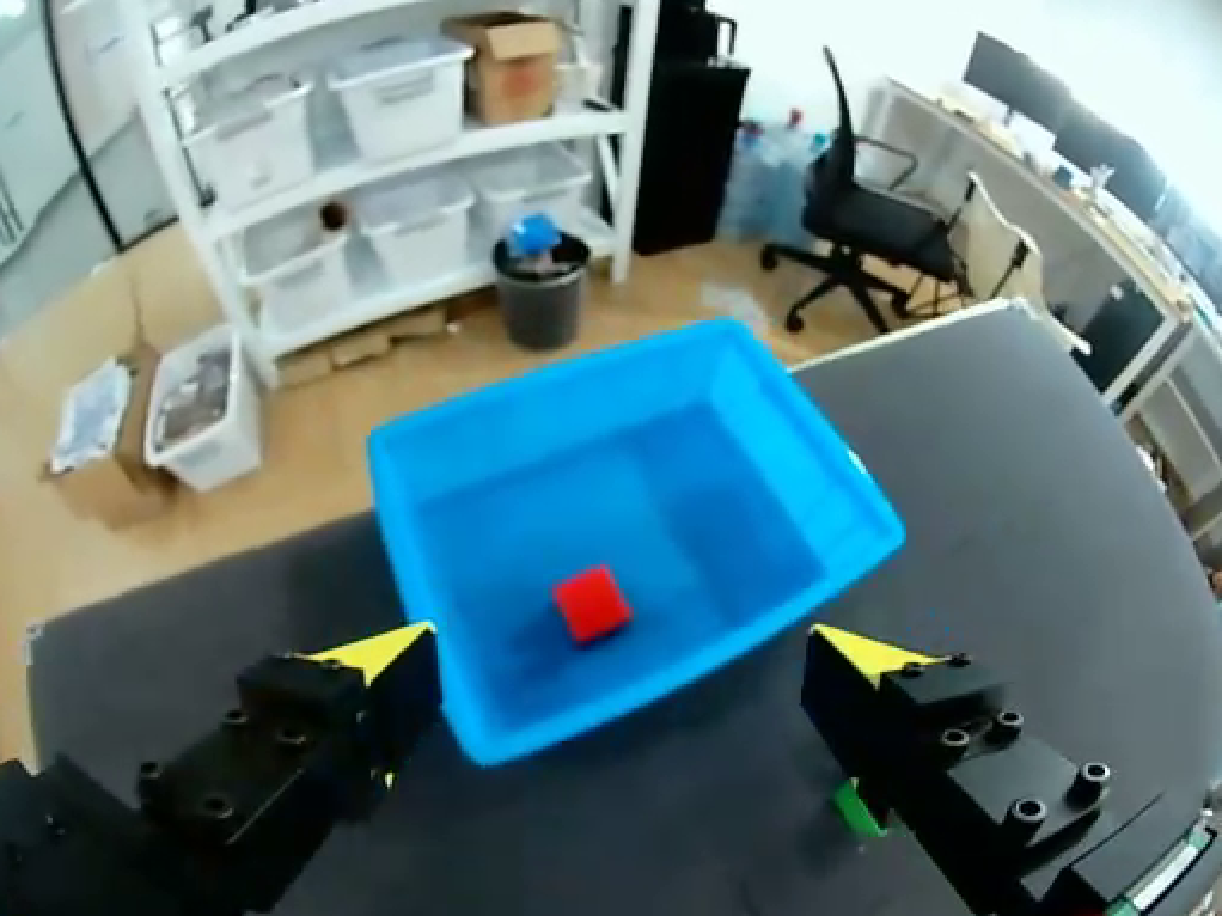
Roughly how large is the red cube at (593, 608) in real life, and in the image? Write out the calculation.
True span: about 3.3 cm
Opposite edges: (577, 576), (607, 636)
Apparent span = sqrt((607 - 577)^2 + (636 - 576)^2) = 67 px
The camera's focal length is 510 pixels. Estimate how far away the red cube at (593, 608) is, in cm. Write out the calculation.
Depth = focal length * true span / apparent span = 510 * 3.3 / 67 = 25.1 cm
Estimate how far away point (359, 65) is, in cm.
76.3
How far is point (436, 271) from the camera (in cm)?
124.8
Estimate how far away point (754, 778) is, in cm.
21.7
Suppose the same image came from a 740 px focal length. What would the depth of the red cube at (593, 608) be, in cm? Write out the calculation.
Depth = focal length * true span / apparent span = 740 * 3.3 / 67 = 36.4 cm
